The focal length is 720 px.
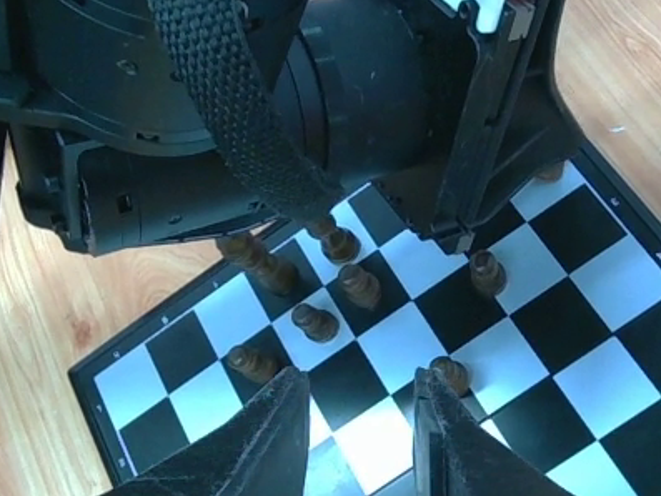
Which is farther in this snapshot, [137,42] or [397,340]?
[397,340]

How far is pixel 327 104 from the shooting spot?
0.20 m

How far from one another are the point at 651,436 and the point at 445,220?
12.7 cm

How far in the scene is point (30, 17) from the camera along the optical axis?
0.14m

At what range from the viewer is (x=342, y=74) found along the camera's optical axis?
0.20 metres

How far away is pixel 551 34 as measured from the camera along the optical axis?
0.21 metres

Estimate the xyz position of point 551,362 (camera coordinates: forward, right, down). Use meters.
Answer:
(0.296, 0.095, 0.048)

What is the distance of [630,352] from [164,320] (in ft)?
0.74

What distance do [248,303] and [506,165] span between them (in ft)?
0.49

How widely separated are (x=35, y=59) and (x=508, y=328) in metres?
0.22

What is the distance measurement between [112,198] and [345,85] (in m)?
0.07

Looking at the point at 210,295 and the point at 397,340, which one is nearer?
the point at 397,340

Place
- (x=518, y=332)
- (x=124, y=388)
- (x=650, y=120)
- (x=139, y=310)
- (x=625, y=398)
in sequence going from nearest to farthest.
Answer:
1. (x=625, y=398)
2. (x=518, y=332)
3. (x=650, y=120)
4. (x=124, y=388)
5. (x=139, y=310)

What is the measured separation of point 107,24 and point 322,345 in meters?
0.23

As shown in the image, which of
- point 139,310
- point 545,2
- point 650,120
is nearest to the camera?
point 545,2

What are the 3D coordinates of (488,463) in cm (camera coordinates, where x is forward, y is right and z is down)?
(9.0, 2.1, 2.8)

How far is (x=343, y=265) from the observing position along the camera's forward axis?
346mm

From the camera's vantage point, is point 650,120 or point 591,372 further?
point 650,120

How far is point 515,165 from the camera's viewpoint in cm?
27.3

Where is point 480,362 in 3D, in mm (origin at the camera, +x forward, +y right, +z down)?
(307, 66, 50)

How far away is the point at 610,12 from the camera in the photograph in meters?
0.36

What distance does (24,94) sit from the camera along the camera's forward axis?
0.15 metres

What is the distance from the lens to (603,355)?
28.9 centimetres
